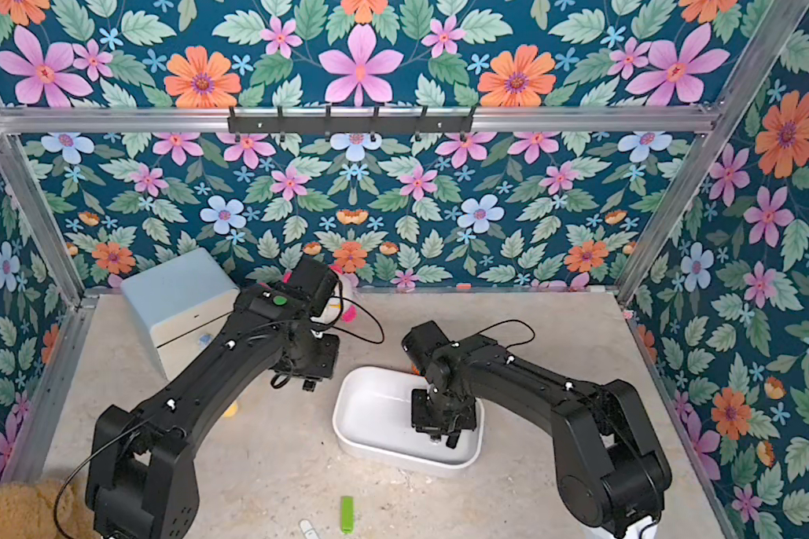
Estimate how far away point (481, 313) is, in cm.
119.8
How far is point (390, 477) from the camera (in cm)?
95.9
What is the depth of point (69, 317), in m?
1.246
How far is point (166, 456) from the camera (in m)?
0.503
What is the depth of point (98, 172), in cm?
104.4
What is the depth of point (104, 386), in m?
1.095
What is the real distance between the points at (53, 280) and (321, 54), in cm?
71.3
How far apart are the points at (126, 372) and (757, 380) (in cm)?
108.4
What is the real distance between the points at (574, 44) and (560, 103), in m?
0.095
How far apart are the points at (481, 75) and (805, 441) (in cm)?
72.0
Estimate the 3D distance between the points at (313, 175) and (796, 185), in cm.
74.1
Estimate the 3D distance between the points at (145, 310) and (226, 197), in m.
0.273
